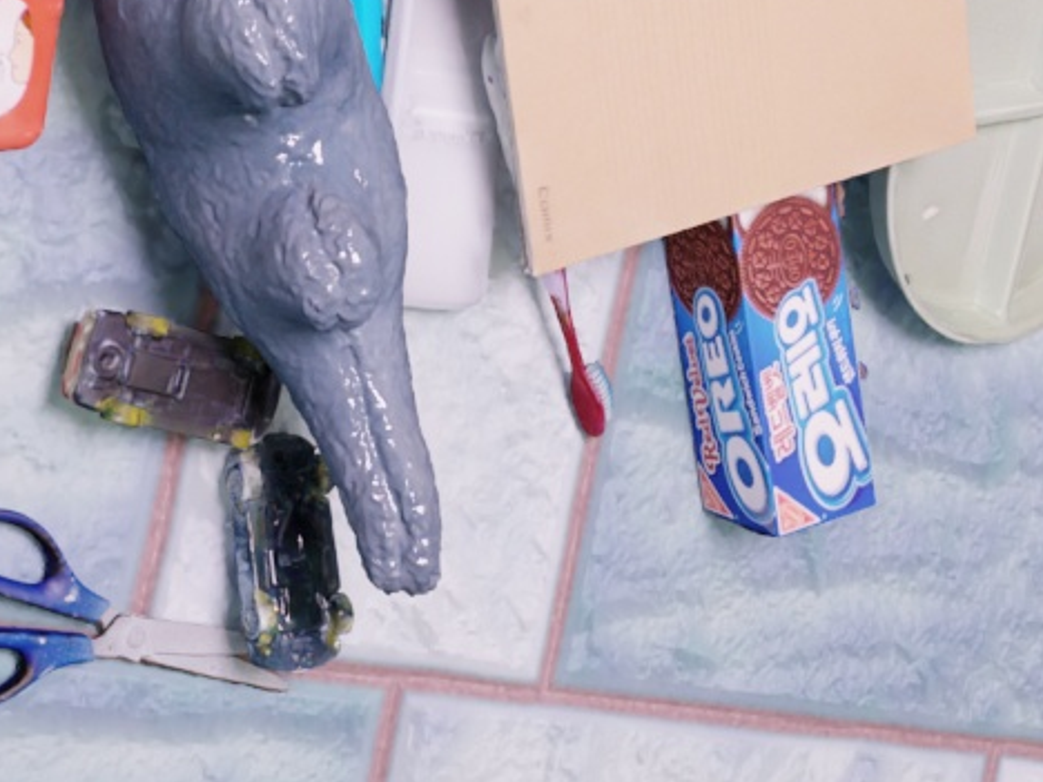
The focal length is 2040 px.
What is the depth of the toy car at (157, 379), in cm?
76.7
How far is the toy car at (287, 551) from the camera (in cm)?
79.1
